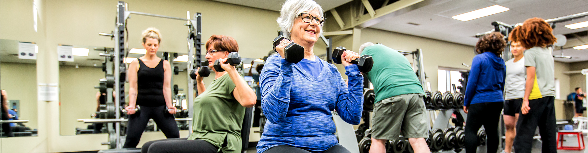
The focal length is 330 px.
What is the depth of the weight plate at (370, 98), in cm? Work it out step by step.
Edge pixels: (369, 89), (369, 110)
Real size ≈ 19.8 cm
Size in pixels = 110 - 89 = 21 px
Depth = focal length * real size / size in pixels = 330 * 19.8 / 21 = 311.1 cm
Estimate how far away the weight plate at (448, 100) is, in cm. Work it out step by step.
Edge pixels: (448, 91), (448, 108)
Real size ≈ 18.7 cm
Size in pixels = 108 - 91 = 17 px
Depth = focal length * real size / size in pixels = 330 * 18.7 / 17 = 363.0 cm
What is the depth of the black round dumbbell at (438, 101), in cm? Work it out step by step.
Edge pixels: (436, 91), (438, 109)
Real size ≈ 19.4 cm
Size in pixels = sqrt((438 - 436)^2 + (109 - 91)^2) = 18 px
Depth = focal length * real size / size in pixels = 330 * 19.4 / 18 = 355.7 cm
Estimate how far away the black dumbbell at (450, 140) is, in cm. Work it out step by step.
Edge pixels: (451, 127), (448, 150)
Real size ≈ 22.9 cm
Size in pixels = sqrt((451 - 448)^2 + (150 - 127)^2) = 23 px
Depth = focal length * real size / size in pixels = 330 * 22.9 / 23 = 328.6 cm
